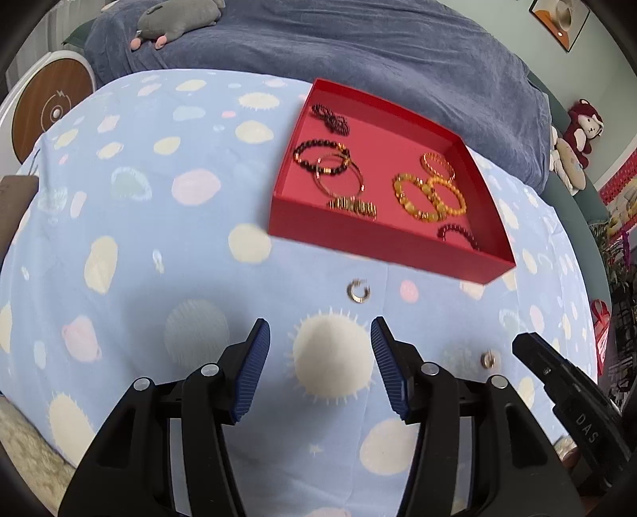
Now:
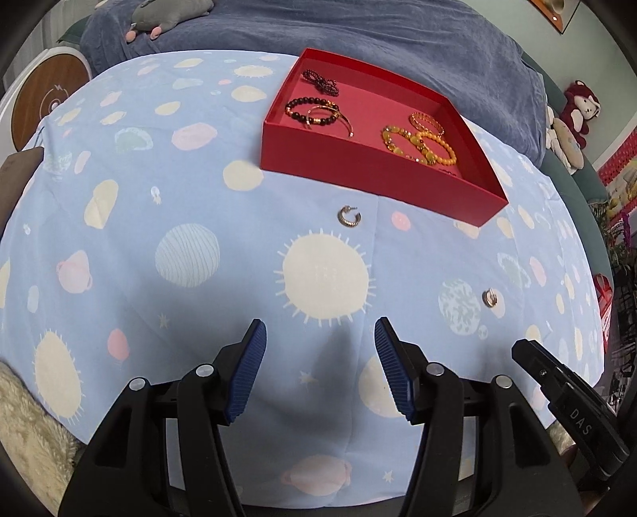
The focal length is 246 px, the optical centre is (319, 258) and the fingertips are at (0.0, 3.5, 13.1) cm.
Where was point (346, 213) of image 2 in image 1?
[355, 287]
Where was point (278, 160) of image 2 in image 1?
[288, 228]
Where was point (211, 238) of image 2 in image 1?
[219, 318]
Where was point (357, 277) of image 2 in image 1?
[363, 356]
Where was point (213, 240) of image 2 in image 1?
[222, 319]
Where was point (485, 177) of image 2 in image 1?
[495, 234]
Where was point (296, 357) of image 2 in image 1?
[305, 431]
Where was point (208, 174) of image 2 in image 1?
[212, 240]
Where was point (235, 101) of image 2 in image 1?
[240, 142]
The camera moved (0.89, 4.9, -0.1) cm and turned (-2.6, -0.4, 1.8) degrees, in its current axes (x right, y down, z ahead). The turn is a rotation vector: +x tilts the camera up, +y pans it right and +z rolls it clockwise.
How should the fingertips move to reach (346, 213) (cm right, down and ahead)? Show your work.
Same point in image 1: (355, 287)
Lens distortion: small
With the camera's turn undone = (355, 287) rotated by (2.6, 0.4, -1.8) degrees = (357, 275)
Parallax in y = 275 - 213 = 62 px
Pixels from centre = 275 - 258 = 17 px
Depth = (focal length × move down - pixels from centre × move ahead) / parallax = (246 × 4.9 - 17 × (-0.1)) / 62 = (1205.4 - (-1.7)) / 62 = 1207.1 / 62 = 19.5 cm
Right of the camera = (x - centre x) × depth / focal length = (346 - 319) × 19.5 / 246 = 2.1 cm
Down from the camera = (y - centre y) × depth / focal length = (213 - 258) × 19.5 / 246 = -3.6 cm
From the fingertips = (right, down, depth) - fingertips = (2.1, -3.6, 19.5) - (0.0, 3.5, 13.1) = (2.1, -7.1, 6.4) cm
If I closed now, would that point be between the fingertips? no
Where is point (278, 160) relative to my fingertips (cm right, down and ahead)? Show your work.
Same point in image 1: (288, 228)
Lens distortion: too large to triangulate
Estimated depth ≈ 18.3 cm
Right of the camera ≈ -3.2 cm
Down from the camera ≈ -7.8 cm
From the fingertips = (right, down, depth) - fingertips = (-3.2, -7.8, 18.3) - (0.0, 3.5, 13.1) = (-3.2, -11.3, 5.2) cm
If I closed now, would that point be between the fingertips? no
